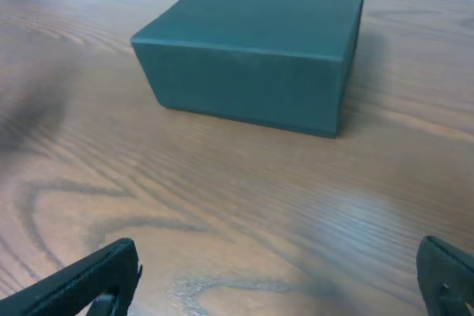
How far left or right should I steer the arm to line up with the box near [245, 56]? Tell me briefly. Roughly 1 inch left.
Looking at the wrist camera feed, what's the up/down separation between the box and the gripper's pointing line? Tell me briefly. A correction of 2 inches up.
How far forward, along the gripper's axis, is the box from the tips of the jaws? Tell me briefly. 7 inches forward.
